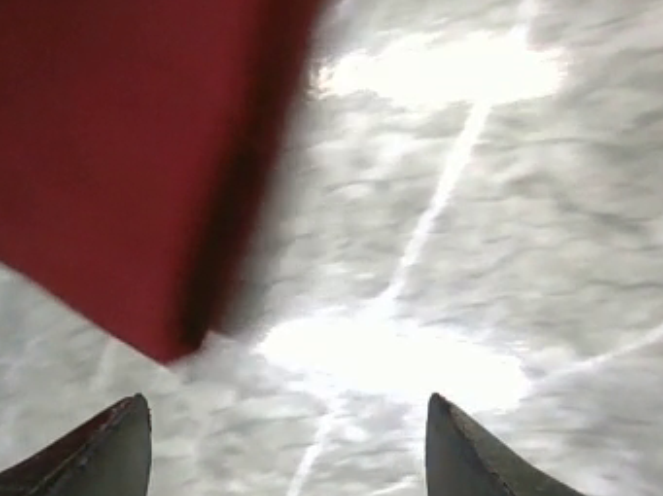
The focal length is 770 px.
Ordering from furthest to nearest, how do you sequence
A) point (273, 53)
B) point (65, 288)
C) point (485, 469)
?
point (65, 288) > point (273, 53) > point (485, 469)

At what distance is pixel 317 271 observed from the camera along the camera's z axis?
284mm

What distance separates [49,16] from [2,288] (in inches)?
5.41

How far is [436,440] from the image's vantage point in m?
0.130

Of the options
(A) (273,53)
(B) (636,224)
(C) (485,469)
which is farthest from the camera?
(A) (273,53)

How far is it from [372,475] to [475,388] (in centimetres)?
5.5

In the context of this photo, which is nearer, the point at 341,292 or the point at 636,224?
the point at 636,224

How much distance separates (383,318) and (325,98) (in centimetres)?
8.0

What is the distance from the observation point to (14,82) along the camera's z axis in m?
0.301

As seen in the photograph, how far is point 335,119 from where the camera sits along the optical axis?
0.274 m

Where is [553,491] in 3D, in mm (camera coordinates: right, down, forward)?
(28, 31, 95)

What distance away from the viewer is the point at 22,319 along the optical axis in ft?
1.177

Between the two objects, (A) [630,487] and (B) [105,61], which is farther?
(B) [105,61]

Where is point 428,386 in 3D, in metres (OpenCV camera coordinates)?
(0.034, 0.049, 0.269)

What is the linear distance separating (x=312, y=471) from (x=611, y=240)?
142 millimetres

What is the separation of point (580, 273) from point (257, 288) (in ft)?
0.395

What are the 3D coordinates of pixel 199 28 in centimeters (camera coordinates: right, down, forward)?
(-4.3, -7.1, 25.6)

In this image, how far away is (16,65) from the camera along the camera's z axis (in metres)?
0.301

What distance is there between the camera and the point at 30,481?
9.5 cm

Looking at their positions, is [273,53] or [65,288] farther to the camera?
[65,288]

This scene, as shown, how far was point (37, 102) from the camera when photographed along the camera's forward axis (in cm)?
29.6

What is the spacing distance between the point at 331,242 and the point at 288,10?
8.0cm

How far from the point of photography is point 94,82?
0.283m
